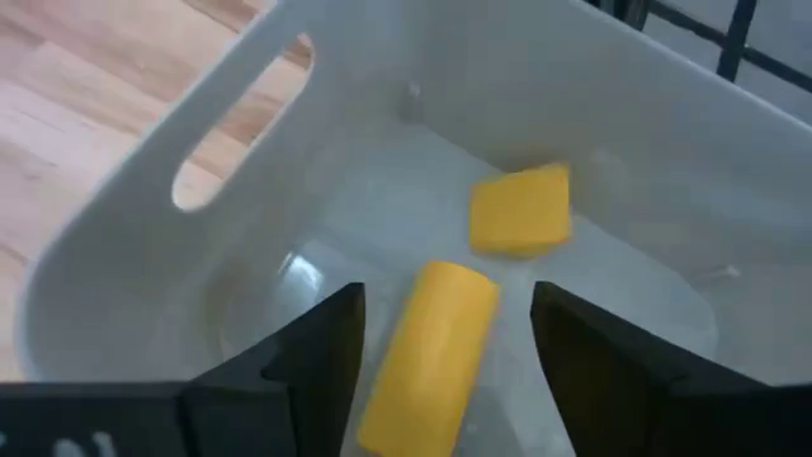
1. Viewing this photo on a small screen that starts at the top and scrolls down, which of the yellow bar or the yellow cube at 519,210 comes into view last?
the yellow bar
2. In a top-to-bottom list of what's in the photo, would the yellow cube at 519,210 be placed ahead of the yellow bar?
yes
